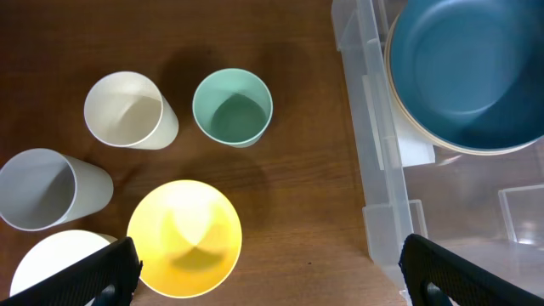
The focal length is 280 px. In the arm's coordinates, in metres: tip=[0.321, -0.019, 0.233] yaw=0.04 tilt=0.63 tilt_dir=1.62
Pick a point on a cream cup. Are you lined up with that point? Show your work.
Cream cup: pixel (127, 110)
Spot straight below the gripper: (273, 215)
Offset right in the picture ≈ -0.172 m
Offset up in the picture ≈ 0.121 m
Picture right, in the arm's axes = (cos(yaw), sin(yaw)) = (cos(0.04), sin(0.04)) = (0.999, 0.040)
Picture up, in the arm's axes = (-sin(yaw), cos(yaw)) = (-0.040, 0.999)
Move = offset right × picture right + offset up × picture up = -0.172 × (0.999, 0.040) + 0.121 × (-0.040, 0.999) = (-0.177, 0.114) m
New position = tip + move = (0.321, -0.019) + (-0.177, 0.114) = (0.144, 0.095) m
Distance to move = √((-0.177)² + 0.114²) = 0.211 m
Lined up (within 0.02 m)? 0.211 ≥ 0.02, so no
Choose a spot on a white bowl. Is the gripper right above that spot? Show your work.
White bowl: pixel (51, 263)
Spot straight below the gripper: (273, 215)
Offset right in the picture ≈ -0.241 m
Offset up in the picture ≈ -0.053 m
Picture right, in the arm's axes = (cos(yaw), sin(yaw)) = (cos(0.04), sin(0.04)) = (0.999, 0.040)
Picture up, in the arm's axes = (-sin(yaw), cos(yaw)) = (-0.040, 0.999)
Move = offset right × picture right + offset up × picture up = -0.241 × (0.999, 0.040) + (-0.053) × (-0.040, 0.999) = (-0.239, -0.063) m
New position = tip + move = (0.321, -0.019) + (-0.239, -0.063) = (0.082, -0.082) m
Distance to move = √((-0.239)² + (-0.063)²) = 0.247 m
Lined up (within 0.02 m)? 0.247 ≥ 0.02, so no
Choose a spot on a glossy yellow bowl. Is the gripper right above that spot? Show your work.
Glossy yellow bowl: pixel (184, 238)
Spot straight below the gripper: (273, 215)
Offset right in the picture ≈ -0.105 m
Offset up in the picture ≈ -0.028 m
Picture right, in the arm's axes = (cos(yaw), sin(yaw)) = (cos(0.04), sin(0.04)) = (0.999, 0.040)
Picture up, in the arm's axes = (-sin(yaw), cos(yaw)) = (-0.040, 0.999)
Move = offset right × picture right + offset up × picture up = -0.105 × (0.999, 0.040) + (-0.028) × (-0.040, 0.999) = (-0.104, -0.032) m
New position = tip + move = (0.321, -0.019) + (-0.104, -0.032) = (0.217, -0.051) m
Distance to move = √((-0.104)² + (-0.032)²) = 0.109 m
Lined up (within 0.02 m)? 0.109 ≥ 0.02, so no
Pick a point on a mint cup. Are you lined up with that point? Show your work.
Mint cup: pixel (233, 107)
Spot straight below the gripper: (273, 215)
Offset right in the picture ≈ -0.052 m
Offset up in the picture ≈ 0.134 m
Picture right, in the arm's axes = (cos(yaw), sin(yaw)) = (cos(0.04), sin(0.04)) = (0.999, 0.040)
Picture up, in the arm's axes = (-sin(yaw), cos(yaw)) = (-0.040, 0.999)
Move = offset right × picture right + offset up × picture up = -0.052 × (0.999, 0.040) + 0.134 × (-0.040, 0.999) = (-0.057, 0.132) m
New position = tip + move = (0.321, -0.019) + (-0.057, 0.132) = (0.264, 0.113) m
Distance to move = √((-0.057)² + 0.132²) = 0.144 m
Lined up (within 0.02 m)? 0.144 ≥ 0.02, so no
